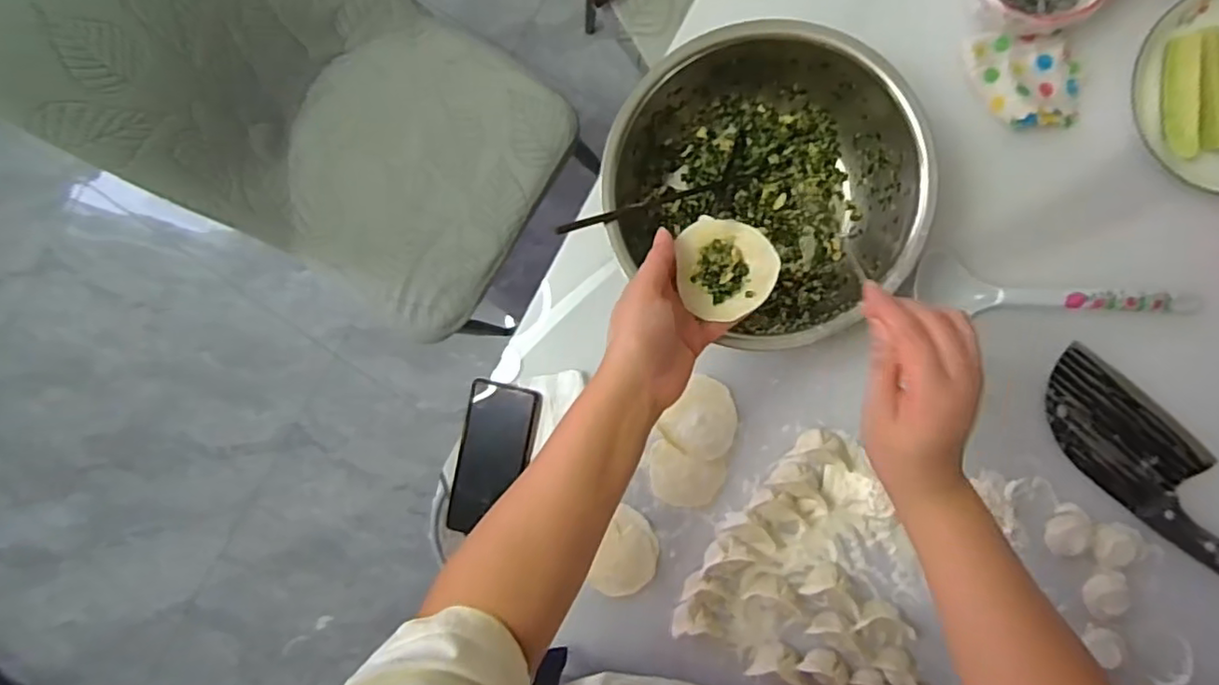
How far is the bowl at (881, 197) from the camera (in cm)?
57.4
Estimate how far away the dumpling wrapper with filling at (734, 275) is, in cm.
47.1
